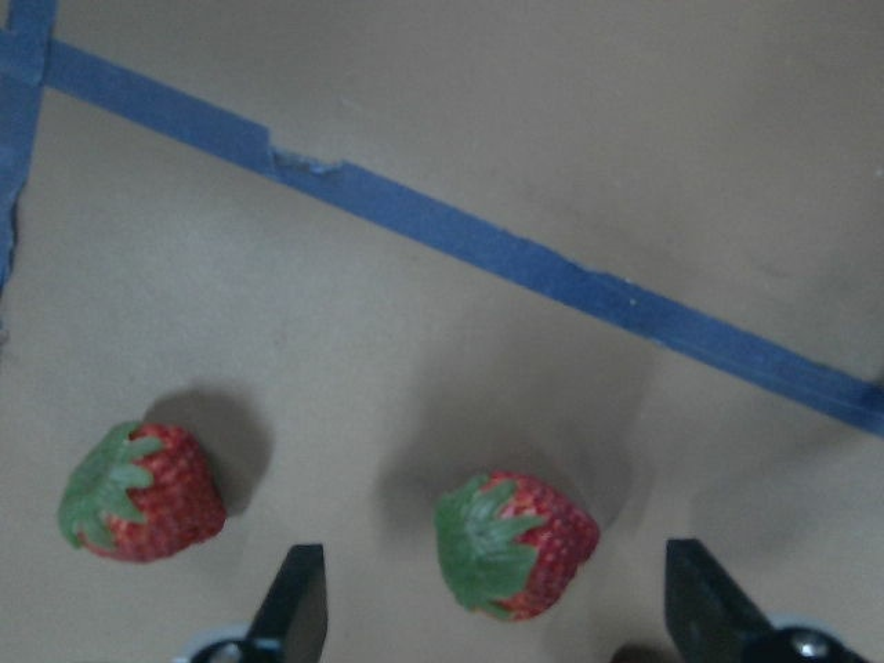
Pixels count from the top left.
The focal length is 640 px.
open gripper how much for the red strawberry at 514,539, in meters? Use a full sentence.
To fit around the red strawberry at 514,539, the fingers should spread 0.031m.

